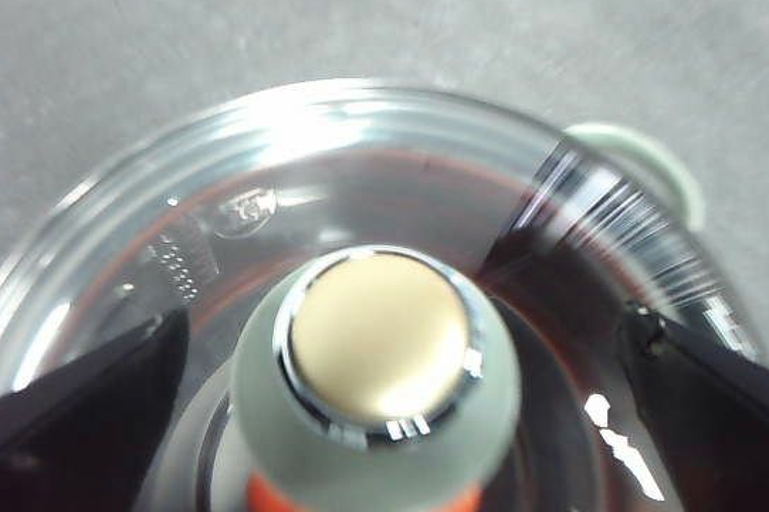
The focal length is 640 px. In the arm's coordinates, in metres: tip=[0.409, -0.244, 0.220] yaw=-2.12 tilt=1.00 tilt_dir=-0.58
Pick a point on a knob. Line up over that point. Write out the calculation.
Knob: pixel (369, 511)
Where the gripper would land: (403, 349)
Offset right in the image ≈ -0.007 m
Offset up in the image ≈ -0.027 m
Image right, in the arm's axes = (cos(yaw), sin(yaw)) = (cos(-2.12), sin(-2.12)) = (-0.522, -0.853)
Image up, in the arm's axes = (-sin(yaw), cos(yaw)) = (0.853, -0.522)
Move = offset right × image right + offset up × image up = -0.007 × (-0.522, -0.853) + (-0.027) × (0.853, -0.522) = (-0.019, 0.020) m
Goal = tip + move = (0.409, -0.244) + (-0.019, 0.020) = (0.390, -0.224) m
Distance to move = √((-0.019)² + 0.020²) = 0.028 m
Lined up already (within 0.02 m)? 0.028 ≥ 0.02, so no
